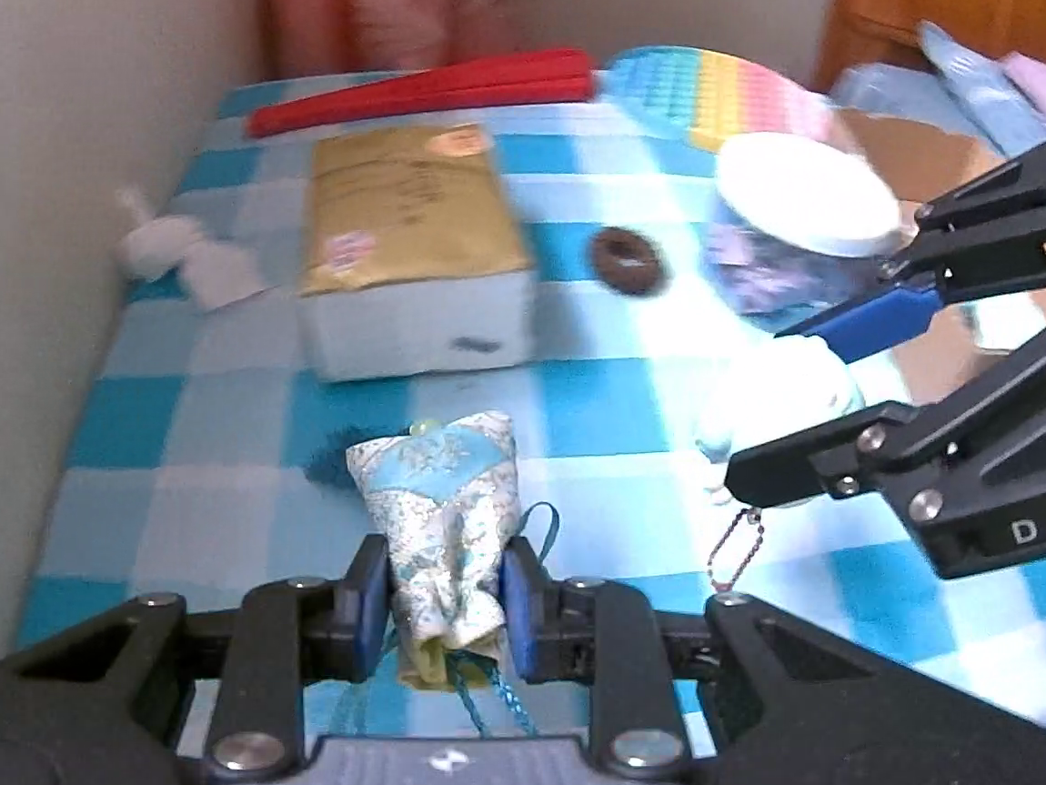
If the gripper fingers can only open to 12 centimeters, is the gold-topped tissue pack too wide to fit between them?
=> no
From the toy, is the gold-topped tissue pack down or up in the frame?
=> up
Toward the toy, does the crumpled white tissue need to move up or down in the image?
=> down
